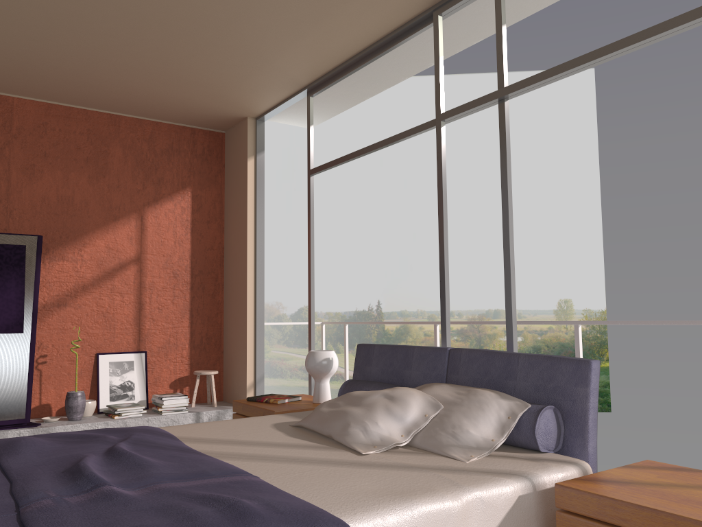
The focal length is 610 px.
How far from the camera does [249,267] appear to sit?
6.02 metres

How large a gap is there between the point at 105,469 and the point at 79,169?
14.2 ft

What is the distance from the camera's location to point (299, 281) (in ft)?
75.8

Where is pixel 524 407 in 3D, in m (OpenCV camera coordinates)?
(0.72, 0.60, 2.51)

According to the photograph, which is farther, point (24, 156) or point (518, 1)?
point (24, 156)

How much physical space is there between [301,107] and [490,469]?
14.6 feet

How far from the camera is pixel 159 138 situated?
621 centimetres

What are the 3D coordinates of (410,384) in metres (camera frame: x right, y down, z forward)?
(0.33, 0.67, 3.36)

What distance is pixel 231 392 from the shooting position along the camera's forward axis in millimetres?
6202

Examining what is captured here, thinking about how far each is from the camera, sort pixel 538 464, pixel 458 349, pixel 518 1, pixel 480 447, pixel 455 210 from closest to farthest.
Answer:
pixel 538 464 < pixel 480 447 < pixel 458 349 < pixel 518 1 < pixel 455 210

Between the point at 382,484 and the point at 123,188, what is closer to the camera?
the point at 382,484

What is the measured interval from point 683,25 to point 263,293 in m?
4.33

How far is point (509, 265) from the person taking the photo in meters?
3.44

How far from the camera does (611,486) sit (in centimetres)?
197

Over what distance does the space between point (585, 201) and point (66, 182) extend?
20.3m

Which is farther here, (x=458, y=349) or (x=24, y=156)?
(x=24, y=156)

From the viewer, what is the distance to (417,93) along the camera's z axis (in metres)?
23.3

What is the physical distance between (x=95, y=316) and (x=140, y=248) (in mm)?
776

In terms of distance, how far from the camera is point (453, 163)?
2298 cm

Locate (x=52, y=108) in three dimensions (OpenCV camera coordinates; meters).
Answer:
(-2.78, -1.44, 5.66)

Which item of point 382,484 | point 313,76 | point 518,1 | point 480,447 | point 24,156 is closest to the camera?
point 382,484

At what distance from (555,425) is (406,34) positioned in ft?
9.65

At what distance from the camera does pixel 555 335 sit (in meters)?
22.1
